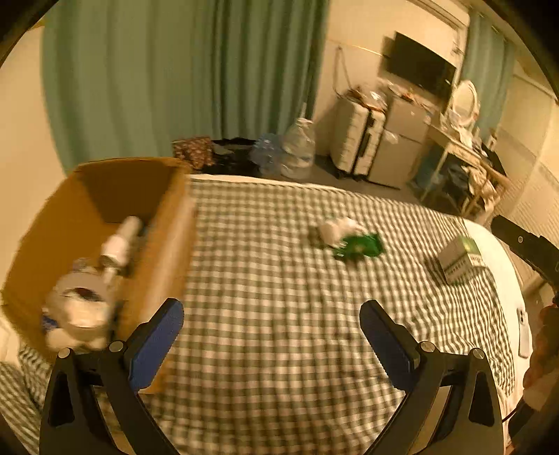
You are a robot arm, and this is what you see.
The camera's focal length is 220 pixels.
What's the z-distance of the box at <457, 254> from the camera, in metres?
Roughly 0.299 m from the viewpoint.
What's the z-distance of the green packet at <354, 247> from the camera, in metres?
Roughly 0.342 m from the viewpoint.
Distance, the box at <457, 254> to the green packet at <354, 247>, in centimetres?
Approximately 22.1 cm.
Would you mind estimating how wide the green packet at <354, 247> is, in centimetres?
Probably around 3.8 cm.
